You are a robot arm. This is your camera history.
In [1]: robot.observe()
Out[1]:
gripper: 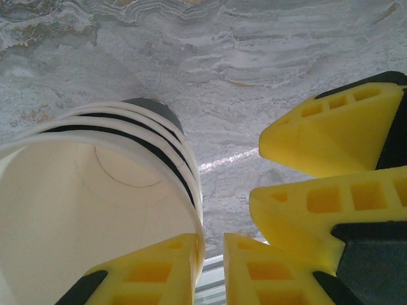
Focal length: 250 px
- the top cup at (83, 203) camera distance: 15.9 cm.
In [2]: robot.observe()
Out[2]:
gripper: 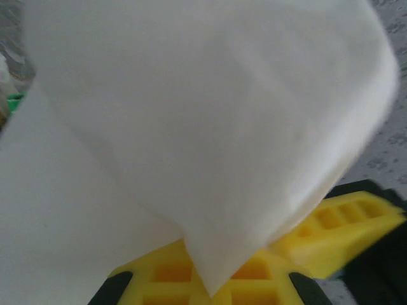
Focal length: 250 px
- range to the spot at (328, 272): 13.4 cm.
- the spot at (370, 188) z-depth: 12.6 cm.
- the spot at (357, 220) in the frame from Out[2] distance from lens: 11.2 cm.
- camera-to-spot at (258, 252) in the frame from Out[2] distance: 7.1 cm.
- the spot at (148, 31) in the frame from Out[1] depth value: 20.7 cm.
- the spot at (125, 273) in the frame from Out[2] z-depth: 6.2 cm.
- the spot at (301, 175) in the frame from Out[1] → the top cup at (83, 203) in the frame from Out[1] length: 20.8 cm.
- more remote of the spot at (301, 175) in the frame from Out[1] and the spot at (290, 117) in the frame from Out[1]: The spot at (301, 175) in the frame from Out[1].
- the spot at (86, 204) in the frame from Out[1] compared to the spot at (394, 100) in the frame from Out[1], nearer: The spot at (394, 100) in the frame from Out[1].
